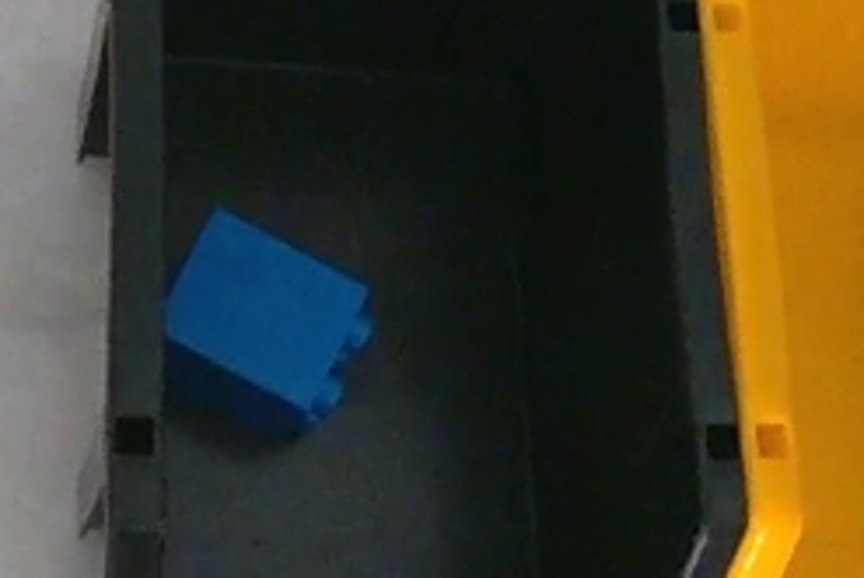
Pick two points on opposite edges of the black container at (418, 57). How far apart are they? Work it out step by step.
Physical size: about 11.7 cm
Opposite edges: (113, 285), (714, 271)
Size in the image = sqrt((714 - 113)^2 + (285 - 271)^2) = 601 px
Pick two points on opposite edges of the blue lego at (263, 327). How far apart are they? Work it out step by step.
Physical size: about 3.9 cm
Opposite edges: (222, 410), (300, 254)
Size in the image = sqrt((300 - 222)^2 + (410 - 254)^2) = 174 px
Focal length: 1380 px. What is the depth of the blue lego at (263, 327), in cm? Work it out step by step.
Depth = focal length * physical size / size in the image = 1380 * 3.9 / 174 = 30.9 cm
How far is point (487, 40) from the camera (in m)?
0.334
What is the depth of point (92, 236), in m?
0.327
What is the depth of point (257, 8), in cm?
31.9
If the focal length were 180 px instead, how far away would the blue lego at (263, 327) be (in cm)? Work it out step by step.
Depth = focal length * physical size / size in the image = 180 * 3.9 / 174 = 4.0 cm
